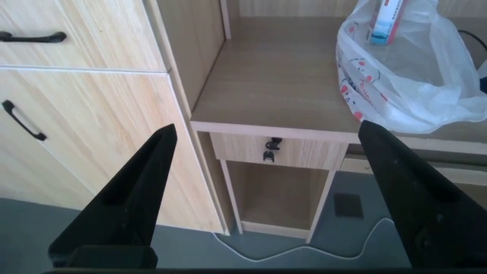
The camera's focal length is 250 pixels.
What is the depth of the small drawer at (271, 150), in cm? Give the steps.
Physical size ~ 25.7 cm
Edges: (213, 146), (343, 156)
Size in pixels = sqrt((343 - 213)**2 + (156 - 146)**2) = 130 px
Distance = focal length * physical size / size in pixels = 250 * 25.7 / 130 = 49.4 cm
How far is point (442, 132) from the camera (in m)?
0.394
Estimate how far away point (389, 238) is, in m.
0.884
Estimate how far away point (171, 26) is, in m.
0.353
